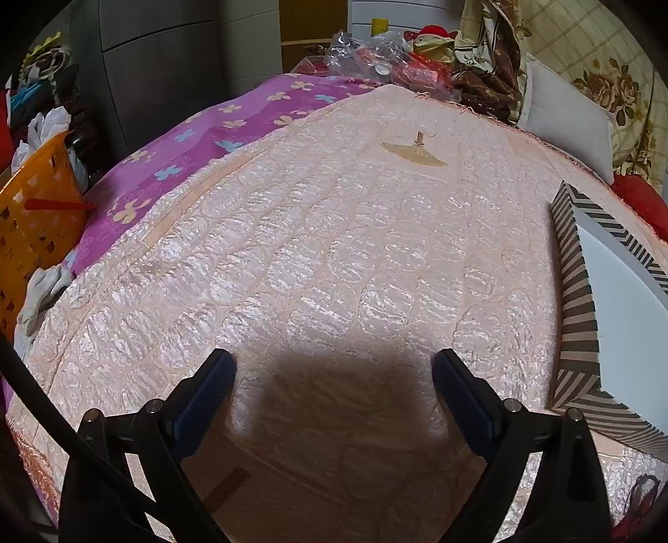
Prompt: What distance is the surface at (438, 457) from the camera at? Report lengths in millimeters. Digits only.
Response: 84

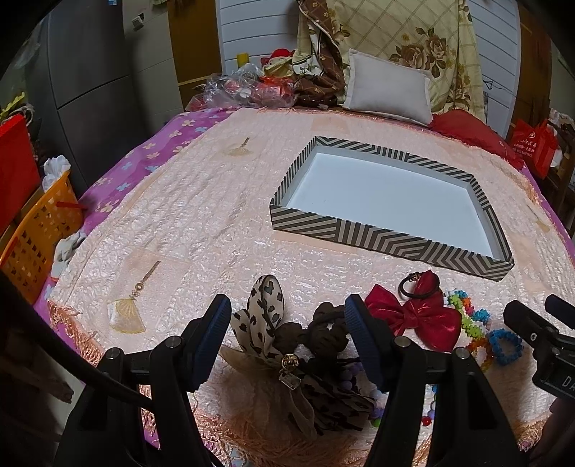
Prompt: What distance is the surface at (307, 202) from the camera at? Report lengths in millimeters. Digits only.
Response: 302

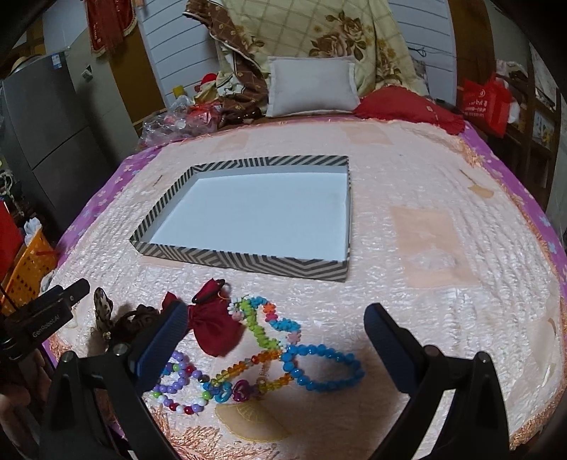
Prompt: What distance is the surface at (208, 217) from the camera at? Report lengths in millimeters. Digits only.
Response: 349

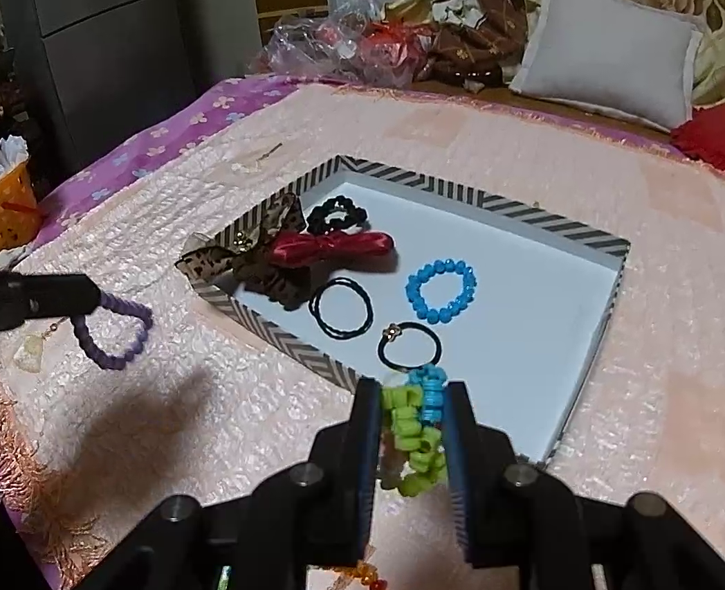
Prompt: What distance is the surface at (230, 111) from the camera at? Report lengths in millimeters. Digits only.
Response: 746

